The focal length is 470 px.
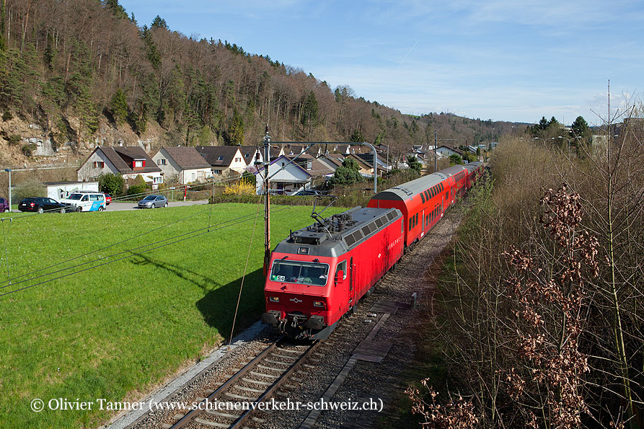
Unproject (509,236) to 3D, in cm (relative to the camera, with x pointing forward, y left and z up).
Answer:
(1453, -585, -68)

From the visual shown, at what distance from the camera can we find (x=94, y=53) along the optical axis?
74.4m

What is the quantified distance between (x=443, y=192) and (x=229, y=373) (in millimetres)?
25345

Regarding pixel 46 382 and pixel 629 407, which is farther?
pixel 46 382

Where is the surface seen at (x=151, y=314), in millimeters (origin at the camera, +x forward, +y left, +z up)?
(15838, 5787, -3408)

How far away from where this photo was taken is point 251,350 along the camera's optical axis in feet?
47.4

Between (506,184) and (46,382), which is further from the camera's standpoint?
(506,184)

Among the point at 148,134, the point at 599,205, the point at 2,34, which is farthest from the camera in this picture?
the point at 148,134

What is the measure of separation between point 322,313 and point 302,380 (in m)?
2.01

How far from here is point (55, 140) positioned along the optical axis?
62816 mm

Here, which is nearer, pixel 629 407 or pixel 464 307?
pixel 629 407

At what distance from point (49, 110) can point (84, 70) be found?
9.36 meters

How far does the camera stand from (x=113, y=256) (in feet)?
69.7

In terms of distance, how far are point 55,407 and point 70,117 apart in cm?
6530

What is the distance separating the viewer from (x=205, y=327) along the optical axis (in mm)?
15805

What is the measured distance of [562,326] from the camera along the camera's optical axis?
20.4 ft

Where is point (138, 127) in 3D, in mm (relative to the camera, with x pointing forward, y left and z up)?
(77347, 30406, 14364)

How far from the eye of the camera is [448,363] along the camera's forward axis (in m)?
11.9

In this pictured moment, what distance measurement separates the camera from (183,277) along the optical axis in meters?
19.6

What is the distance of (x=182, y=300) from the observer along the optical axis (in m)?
17.3

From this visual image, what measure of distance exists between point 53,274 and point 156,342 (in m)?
6.72

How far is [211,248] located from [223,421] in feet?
48.5

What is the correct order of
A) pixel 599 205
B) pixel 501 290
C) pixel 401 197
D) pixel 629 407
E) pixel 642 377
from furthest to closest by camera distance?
1. pixel 401 197
2. pixel 599 205
3. pixel 501 290
4. pixel 642 377
5. pixel 629 407
